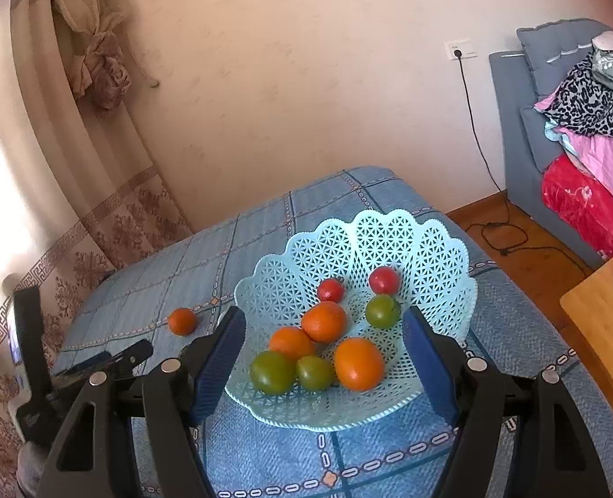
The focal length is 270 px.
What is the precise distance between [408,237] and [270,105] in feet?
3.300

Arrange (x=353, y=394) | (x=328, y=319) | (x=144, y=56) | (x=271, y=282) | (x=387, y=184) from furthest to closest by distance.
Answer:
(x=144, y=56)
(x=387, y=184)
(x=271, y=282)
(x=328, y=319)
(x=353, y=394)

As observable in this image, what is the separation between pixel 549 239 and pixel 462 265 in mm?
1363

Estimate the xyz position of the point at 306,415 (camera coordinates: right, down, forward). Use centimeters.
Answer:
(-0.1, 10.8, 15.3)

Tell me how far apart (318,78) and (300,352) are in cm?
110.2

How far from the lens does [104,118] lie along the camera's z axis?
813 mm

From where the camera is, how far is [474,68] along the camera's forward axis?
3.028 ft

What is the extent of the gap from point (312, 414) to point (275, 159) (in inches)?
44.29

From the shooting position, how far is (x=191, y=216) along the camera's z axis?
49.76 inches

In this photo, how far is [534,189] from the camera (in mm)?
1012

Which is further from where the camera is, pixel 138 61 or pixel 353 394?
pixel 138 61

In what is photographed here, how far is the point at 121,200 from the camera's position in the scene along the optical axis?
78.4 cm

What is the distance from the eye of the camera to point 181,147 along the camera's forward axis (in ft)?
3.545

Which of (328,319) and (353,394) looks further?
(328,319)

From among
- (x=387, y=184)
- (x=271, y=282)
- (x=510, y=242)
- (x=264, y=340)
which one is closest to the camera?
(x=264, y=340)

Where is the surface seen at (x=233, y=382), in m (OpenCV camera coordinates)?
(-0.055, 0.099, 0.180)

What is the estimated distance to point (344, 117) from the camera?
3.509 feet

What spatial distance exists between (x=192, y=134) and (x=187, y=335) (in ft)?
3.331

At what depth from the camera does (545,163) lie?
2.858 feet

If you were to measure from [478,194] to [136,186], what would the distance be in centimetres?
175.8

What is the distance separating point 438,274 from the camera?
21.0cm

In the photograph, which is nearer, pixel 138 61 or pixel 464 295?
pixel 464 295

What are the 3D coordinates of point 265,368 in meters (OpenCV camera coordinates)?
(-0.030, 0.086, 0.182)
